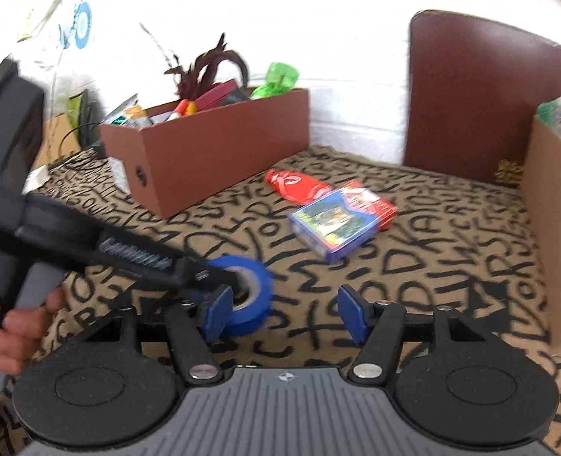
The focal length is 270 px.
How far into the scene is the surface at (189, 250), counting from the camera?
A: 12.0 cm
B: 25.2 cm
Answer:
B
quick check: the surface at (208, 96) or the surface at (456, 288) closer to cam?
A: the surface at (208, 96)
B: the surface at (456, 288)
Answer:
B
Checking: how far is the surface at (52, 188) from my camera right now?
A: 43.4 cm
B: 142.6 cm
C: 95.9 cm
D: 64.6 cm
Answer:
A
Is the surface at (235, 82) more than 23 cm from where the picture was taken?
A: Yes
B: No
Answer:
A
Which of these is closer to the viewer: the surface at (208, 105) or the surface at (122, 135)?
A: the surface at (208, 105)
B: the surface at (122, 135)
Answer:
B
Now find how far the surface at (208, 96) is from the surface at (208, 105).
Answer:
1.3 cm
